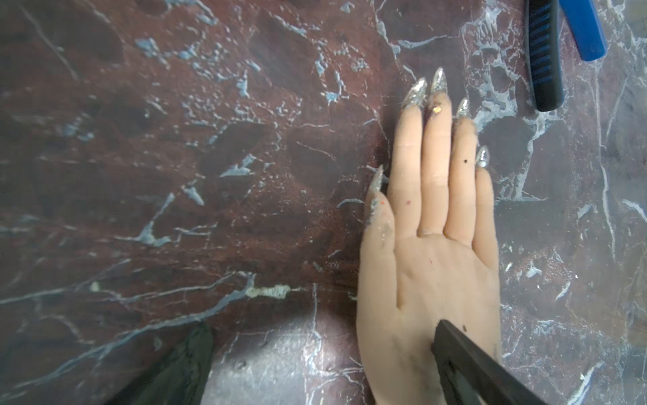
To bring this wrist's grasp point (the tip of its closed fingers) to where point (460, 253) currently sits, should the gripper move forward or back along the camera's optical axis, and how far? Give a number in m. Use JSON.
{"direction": "forward", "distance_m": 0.023}

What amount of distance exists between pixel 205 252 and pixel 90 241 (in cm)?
3.8

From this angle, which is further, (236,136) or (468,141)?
(468,141)

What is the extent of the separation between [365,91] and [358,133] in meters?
0.02

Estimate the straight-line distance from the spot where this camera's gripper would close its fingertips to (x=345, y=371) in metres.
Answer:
0.05

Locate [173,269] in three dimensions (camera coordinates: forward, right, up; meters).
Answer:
(0.093, -0.062, -0.026)

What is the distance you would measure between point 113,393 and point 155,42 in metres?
0.13

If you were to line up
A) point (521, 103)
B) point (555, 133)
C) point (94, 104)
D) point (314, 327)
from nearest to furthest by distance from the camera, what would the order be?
point (94, 104)
point (314, 327)
point (521, 103)
point (555, 133)

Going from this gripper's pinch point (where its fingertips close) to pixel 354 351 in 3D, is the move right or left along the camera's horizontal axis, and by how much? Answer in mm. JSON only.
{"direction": "right", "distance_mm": 18}

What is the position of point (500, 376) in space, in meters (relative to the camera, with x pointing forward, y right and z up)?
(0.065, 0.052, -0.047)

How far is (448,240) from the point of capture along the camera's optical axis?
0.12 m

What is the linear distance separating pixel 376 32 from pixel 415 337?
0.15 m

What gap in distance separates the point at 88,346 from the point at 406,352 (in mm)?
120

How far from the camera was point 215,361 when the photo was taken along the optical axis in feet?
0.33

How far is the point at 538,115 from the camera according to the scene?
0.21 metres

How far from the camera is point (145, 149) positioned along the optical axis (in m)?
0.09

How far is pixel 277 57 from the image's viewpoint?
0.11 m

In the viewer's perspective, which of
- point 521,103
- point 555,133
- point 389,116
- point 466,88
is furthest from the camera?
point 555,133

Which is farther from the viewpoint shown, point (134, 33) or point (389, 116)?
point (389, 116)

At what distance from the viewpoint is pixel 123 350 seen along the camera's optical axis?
86 millimetres

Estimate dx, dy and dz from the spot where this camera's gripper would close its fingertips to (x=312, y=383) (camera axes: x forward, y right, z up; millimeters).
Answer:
(22, -5, -38)

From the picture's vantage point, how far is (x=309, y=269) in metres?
0.12

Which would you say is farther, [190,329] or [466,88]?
[466,88]

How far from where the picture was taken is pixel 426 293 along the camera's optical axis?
103 millimetres

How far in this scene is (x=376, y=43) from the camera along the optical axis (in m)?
0.14

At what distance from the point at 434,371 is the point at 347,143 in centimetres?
10.6

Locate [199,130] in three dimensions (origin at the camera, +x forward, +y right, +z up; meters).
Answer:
(0.098, -0.053, 0.029)
